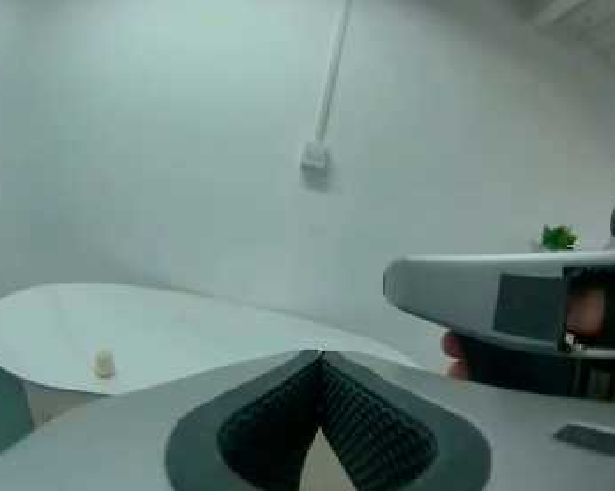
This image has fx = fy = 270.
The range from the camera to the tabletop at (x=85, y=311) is 0.619 m.
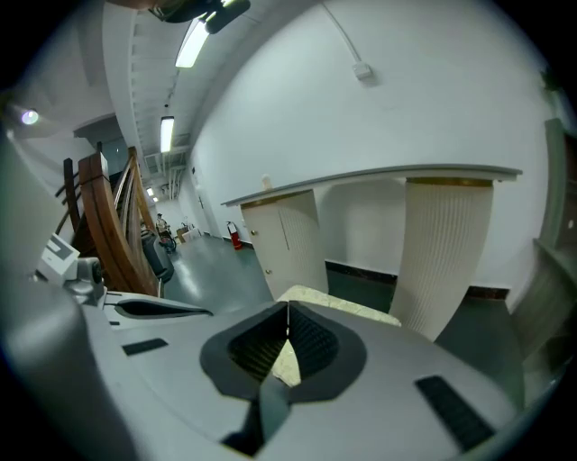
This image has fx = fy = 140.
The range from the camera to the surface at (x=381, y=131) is 0.560 m.
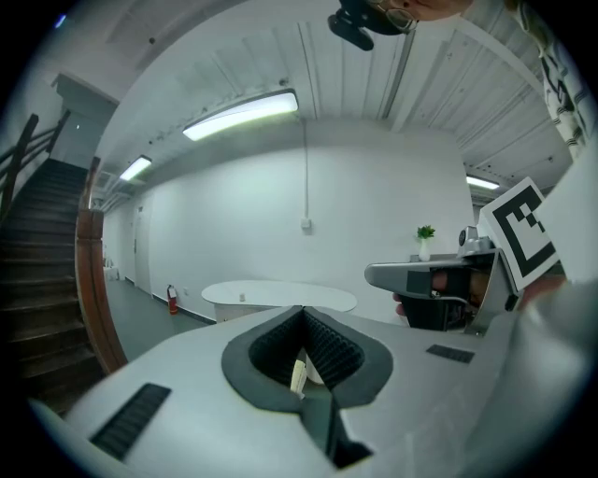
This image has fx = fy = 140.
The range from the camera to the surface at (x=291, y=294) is 1.072 m.
